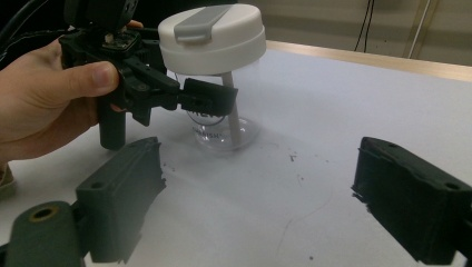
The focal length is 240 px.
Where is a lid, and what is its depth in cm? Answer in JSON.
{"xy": [212, 36], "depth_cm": 15.5}
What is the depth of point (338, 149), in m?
0.217
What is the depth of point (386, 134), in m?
0.226
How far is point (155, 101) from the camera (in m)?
0.159
